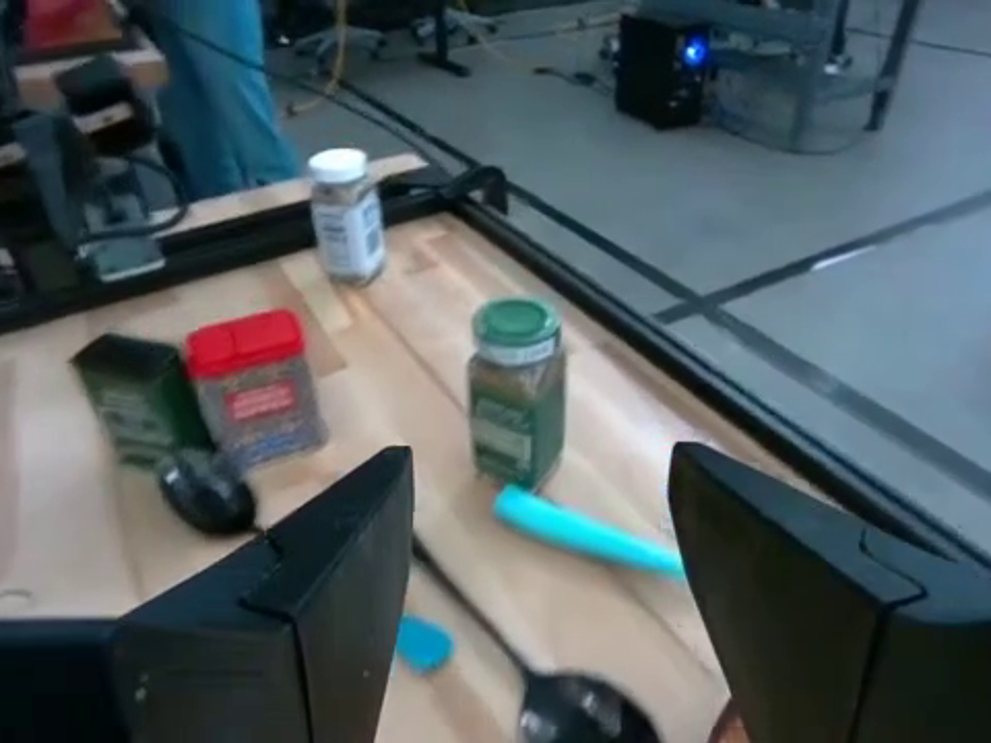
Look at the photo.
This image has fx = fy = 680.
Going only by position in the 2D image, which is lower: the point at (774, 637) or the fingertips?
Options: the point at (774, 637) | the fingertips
the point at (774, 637)
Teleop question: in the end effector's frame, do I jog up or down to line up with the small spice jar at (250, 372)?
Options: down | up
down
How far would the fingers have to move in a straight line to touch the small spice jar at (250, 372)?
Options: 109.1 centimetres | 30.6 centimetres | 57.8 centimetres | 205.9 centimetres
30.6 centimetres
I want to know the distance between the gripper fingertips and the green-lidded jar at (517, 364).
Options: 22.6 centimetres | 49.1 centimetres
22.6 centimetres
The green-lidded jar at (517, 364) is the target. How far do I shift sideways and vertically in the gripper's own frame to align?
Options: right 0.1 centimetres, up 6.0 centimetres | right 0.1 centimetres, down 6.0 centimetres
right 0.1 centimetres, down 6.0 centimetres
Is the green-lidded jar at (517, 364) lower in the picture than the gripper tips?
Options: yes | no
no
